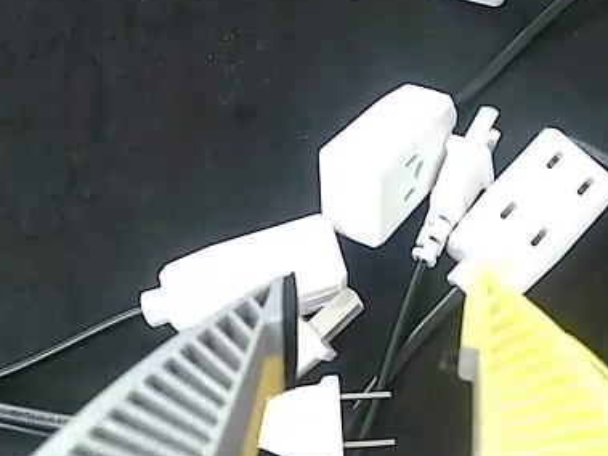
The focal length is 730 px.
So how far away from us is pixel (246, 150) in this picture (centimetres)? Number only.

23.8

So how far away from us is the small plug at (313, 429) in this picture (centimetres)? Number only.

19.6

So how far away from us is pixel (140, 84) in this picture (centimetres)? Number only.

24.3

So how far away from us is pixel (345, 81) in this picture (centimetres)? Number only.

24.8

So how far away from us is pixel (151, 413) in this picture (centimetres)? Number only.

9.7

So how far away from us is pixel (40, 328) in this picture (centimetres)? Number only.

21.8

